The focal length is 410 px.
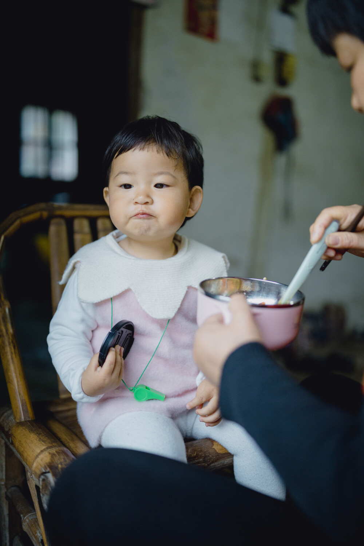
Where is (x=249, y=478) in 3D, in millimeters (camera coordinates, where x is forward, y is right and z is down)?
(771, 127, 382)

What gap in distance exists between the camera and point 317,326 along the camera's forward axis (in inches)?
112

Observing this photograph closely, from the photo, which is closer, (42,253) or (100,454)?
(100,454)

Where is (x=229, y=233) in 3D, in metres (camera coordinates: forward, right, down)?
(2.50, 0.29, -0.24)

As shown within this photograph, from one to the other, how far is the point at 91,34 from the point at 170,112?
907 mm

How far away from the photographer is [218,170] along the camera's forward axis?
7.78ft

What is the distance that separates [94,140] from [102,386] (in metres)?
2.86

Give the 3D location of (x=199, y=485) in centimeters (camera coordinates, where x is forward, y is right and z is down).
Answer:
(53, 2, 27)

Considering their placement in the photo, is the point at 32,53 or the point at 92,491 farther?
the point at 32,53

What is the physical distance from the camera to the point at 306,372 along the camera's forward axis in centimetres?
251

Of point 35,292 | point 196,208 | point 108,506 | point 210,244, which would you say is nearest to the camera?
point 108,506

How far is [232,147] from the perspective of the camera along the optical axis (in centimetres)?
242

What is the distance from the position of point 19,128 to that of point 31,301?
186 cm

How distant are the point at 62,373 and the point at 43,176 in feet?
12.3

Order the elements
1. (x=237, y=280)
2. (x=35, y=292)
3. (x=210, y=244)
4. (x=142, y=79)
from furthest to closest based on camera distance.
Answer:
(x=35, y=292)
(x=210, y=244)
(x=142, y=79)
(x=237, y=280)

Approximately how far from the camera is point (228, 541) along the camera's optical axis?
500 mm

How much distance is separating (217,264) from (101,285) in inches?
11.3

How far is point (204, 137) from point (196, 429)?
1744 mm

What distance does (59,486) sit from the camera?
1.77 feet

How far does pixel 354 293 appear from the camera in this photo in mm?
3328

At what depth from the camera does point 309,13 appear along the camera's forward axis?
54 centimetres

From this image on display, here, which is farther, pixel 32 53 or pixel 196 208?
pixel 32 53

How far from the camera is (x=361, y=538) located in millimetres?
417
